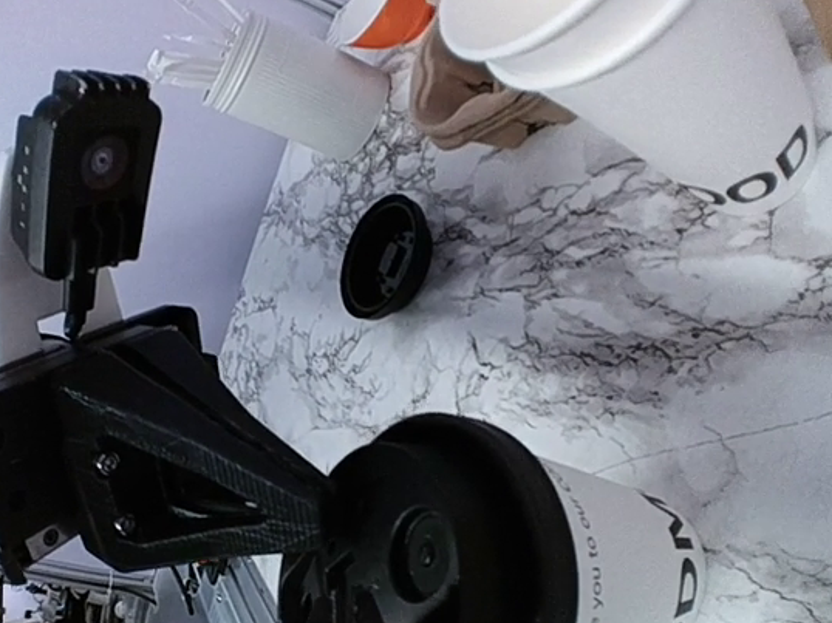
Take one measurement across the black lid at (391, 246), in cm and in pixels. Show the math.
Actual size: about 8.6 cm
Endpoints: (368, 318), (408, 198)
Apparent size = sqrt((408 - 368)^2 + (318 - 198)^2) = 126 px
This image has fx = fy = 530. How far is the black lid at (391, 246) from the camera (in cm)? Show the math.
Depth = focal length * actual size / apparent size = 530 * 8.6 / 126 = 36.2 cm
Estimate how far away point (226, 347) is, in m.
0.732
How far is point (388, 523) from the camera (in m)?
0.109
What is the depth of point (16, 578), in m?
0.136
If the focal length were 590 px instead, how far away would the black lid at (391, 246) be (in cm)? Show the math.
Depth = focal length * actual size / apparent size = 590 * 8.6 / 126 = 40.3 cm
